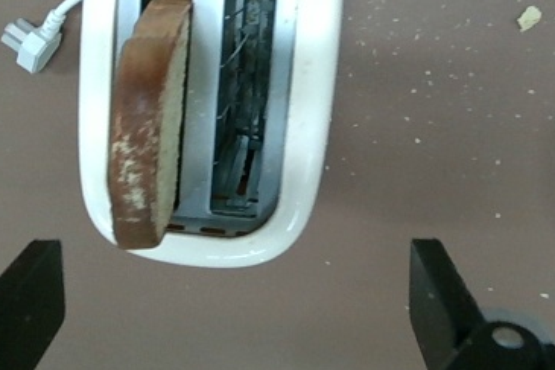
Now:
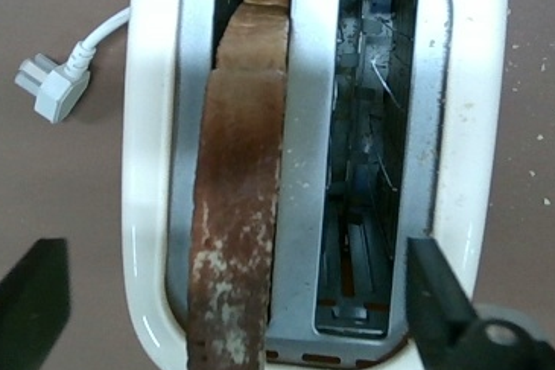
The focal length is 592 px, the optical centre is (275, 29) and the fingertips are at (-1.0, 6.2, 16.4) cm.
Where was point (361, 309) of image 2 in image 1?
[246, 202]
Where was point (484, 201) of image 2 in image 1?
[323, 128]
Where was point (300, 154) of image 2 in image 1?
[198, 94]
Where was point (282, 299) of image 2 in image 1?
[186, 190]
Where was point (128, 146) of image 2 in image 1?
[82, 86]
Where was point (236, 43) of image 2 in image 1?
[147, 20]
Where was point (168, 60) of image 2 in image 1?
[109, 29]
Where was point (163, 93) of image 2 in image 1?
[105, 52]
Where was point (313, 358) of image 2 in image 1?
[208, 230]
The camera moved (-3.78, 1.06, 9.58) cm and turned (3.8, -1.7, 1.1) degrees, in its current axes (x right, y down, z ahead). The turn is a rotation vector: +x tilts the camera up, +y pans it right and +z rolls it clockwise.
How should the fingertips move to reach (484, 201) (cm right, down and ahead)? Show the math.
In image 1: (323, 128)
Lens distortion: small
Corrected for the turn = (323, 128) rotated by (-3.8, 1.7, -1.1) degrees = (344, 168)
Disparity in x = 344 − 484 = -140 px
Pixels from centre = 344 − 275 = 69 px
Depth = (focal length × move right − pixels from centre × move ahead) / disparity = (592 × (-3.78) − 69 × 9.58) / (-140) = (-2237.76 − 661.02) / (-140) = -2898.78 / (-140) = 20.7 cm
Right of the camera = (x − centre x) × depth / focal length = (484 − 275) × 20.7 / 592 = 7.3 cm
Down from the camera = (y − centre y) × depth / focal length = (201 − 29) × 20.7 / 592 = 6.0 cm
Offset = (right, down, depth) − fingertips = (7.3, 6.0, 20.7) − (-1.0, 6.2, 16.4) = (8.3, -0.2, 4.3) cm
Between the fingers? no
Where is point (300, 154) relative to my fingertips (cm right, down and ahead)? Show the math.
In image 1: (198, 94)
Lens distortion: small
Corrected for the turn = (198, 94) rotated by (-3.8, 1.7, -1.1) degrees = (217, 135)
Disparity in x = 217 − 300 = -83 px
Pixels from centre = 217 − 275 = -58 px
Depth = (focal length × move right − pixels from centre × move ahead) / disparity = (592 × (-3.78) − (-58) × 9.58) / (-83) = (-2237.76 − (-555.64)) / (-83) = -1682.12 / (-83) = 20.3 cm
Right of the camera = (x − centre x) × depth / focal length = (300 − 275) × 20.3 / 592 = 0.9 cm
Down from the camera = (y − centre y) × depth / focal length = (154 − 29) × 20.3 / 592 = 4.3 cm
Offset = (right, down, depth) − fingertips = (0.9, 4.3, 20.3) − (-1.0, 6.2, 16.4) = (1.9, -1.9, 3.9) cm
Between the fingers? no
